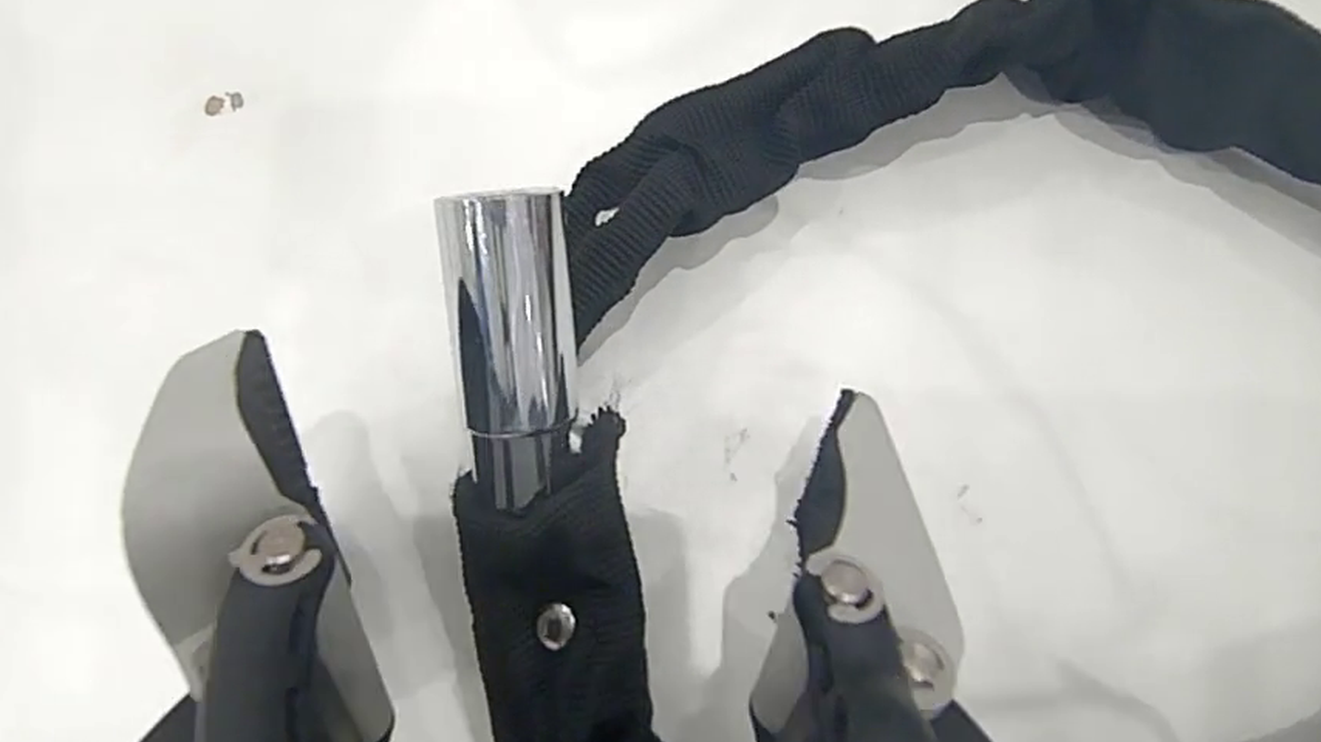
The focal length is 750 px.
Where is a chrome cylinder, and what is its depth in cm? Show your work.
Position in the image: (505, 260)
Endpoints: (496, 192), (528, 502)
Size in pixels = sqrt((528 - 496)**2 + (502 - 192)**2) = 312 px
Physical size ~ 4.6 cm
Depth = focal length * physical size / size in pixels = 750 * 4.6 / 312 = 11.1 cm
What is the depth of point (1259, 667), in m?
0.12
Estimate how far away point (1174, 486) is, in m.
0.13
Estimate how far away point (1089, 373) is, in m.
0.13
